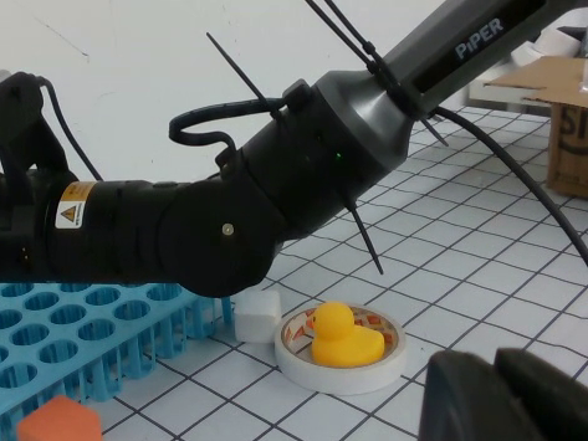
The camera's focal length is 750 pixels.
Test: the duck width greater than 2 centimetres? yes
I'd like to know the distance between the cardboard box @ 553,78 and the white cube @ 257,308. about 44.9 centimetres
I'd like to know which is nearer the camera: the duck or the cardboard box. the duck
